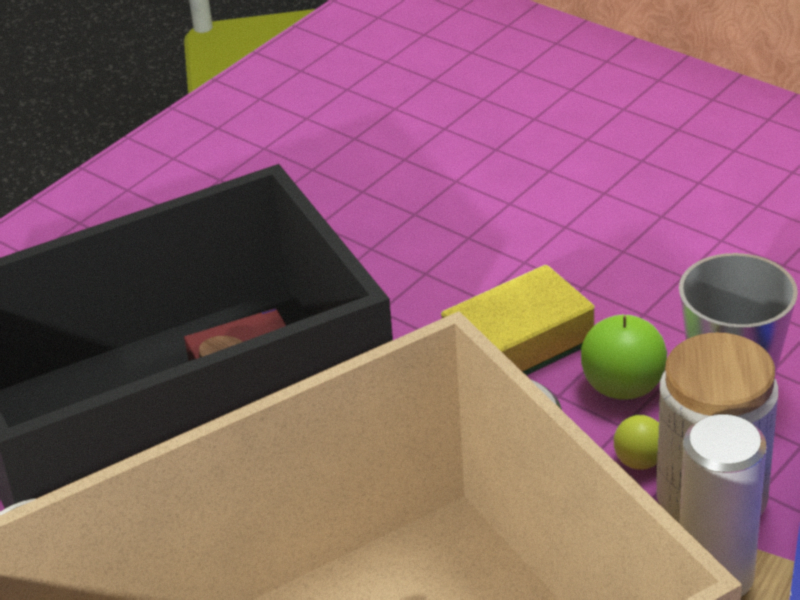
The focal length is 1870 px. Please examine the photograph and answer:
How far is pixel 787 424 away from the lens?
1414 mm

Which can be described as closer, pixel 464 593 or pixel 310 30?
pixel 464 593

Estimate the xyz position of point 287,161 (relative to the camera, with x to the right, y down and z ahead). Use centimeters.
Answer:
(-10.4, -12.8, 172.1)

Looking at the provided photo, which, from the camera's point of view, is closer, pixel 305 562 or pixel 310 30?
pixel 305 562

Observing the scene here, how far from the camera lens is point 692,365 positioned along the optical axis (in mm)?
1278

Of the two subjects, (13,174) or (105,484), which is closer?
(105,484)

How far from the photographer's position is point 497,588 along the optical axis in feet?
4.271

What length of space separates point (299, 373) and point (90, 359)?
231 mm

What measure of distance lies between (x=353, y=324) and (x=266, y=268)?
0.205 metres

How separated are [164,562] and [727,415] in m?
0.385

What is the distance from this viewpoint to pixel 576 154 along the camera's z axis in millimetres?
1702

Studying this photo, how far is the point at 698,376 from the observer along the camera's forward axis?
1269 millimetres

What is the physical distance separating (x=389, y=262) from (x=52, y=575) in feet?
1.650

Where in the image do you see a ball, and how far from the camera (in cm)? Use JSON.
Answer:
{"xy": [637, 442], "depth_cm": 136.1}

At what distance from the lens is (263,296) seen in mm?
1566

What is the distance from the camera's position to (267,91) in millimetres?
1814

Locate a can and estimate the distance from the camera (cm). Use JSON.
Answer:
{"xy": [724, 491], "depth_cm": 120.7}

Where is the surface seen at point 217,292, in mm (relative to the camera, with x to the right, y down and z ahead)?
(-151, -6, 1542)

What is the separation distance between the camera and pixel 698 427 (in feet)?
4.012
